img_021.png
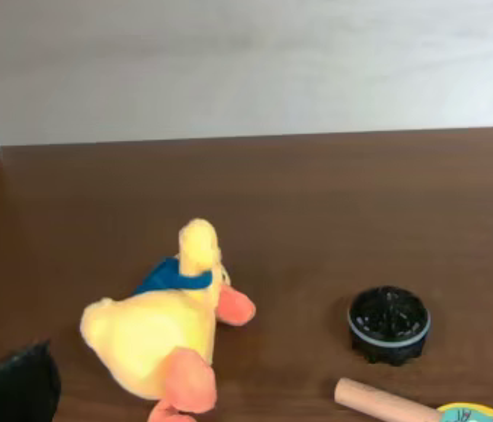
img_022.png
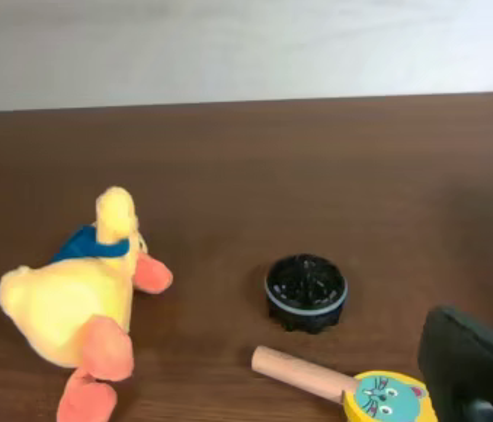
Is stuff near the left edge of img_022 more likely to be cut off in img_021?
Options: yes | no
no
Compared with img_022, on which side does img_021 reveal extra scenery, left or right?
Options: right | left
left
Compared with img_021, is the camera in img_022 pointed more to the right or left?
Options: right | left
right
